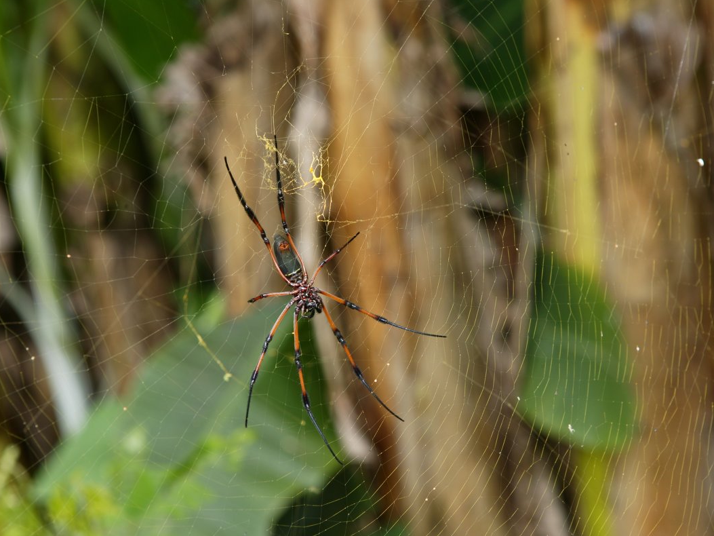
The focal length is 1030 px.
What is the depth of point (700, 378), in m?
0.36
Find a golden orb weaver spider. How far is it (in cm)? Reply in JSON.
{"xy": [304, 298], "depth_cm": 36.1}
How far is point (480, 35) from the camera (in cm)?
36.5
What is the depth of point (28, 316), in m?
0.41
